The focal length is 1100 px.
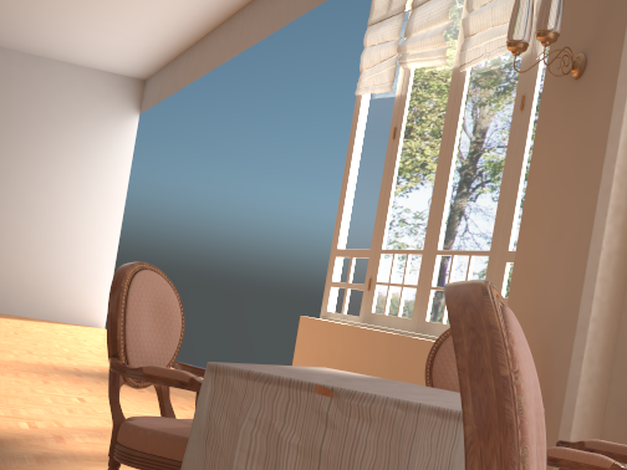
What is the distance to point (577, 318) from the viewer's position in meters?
3.93

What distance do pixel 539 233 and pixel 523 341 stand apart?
10.8ft

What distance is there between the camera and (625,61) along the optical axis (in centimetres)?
398

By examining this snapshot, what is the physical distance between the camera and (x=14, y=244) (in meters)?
17.2

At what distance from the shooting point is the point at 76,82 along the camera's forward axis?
1756cm

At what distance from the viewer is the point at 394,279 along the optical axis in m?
6.85

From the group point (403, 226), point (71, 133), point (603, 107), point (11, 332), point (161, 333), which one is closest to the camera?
point (161, 333)

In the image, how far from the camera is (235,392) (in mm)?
3011

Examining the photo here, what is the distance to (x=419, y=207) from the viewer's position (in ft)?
21.9

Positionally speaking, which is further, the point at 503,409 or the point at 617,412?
the point at 617,412

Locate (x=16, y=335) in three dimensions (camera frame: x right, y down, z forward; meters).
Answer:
(-3.43, 1.17, 12.89)

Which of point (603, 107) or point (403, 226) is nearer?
point (603, 107)

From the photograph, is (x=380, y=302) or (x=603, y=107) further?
(x=380, y=302)

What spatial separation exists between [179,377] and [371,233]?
4.19m

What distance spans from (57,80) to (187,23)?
181 inches

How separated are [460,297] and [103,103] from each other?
1713 cm

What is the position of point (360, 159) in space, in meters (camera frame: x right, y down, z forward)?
(0.33, -0.52, 7.81)

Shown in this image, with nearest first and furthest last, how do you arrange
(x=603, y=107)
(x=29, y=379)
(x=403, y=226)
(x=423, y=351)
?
(x=603, y=107) < (x=423, y=351) < (x=403, y=226) < (x=29, y=379)

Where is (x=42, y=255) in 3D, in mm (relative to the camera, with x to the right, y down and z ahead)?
(-4192, 332, 17357)

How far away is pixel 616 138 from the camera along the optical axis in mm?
3956

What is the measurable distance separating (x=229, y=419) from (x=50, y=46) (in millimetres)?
14346

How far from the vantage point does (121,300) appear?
349cm

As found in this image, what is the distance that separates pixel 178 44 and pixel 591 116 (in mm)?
11274
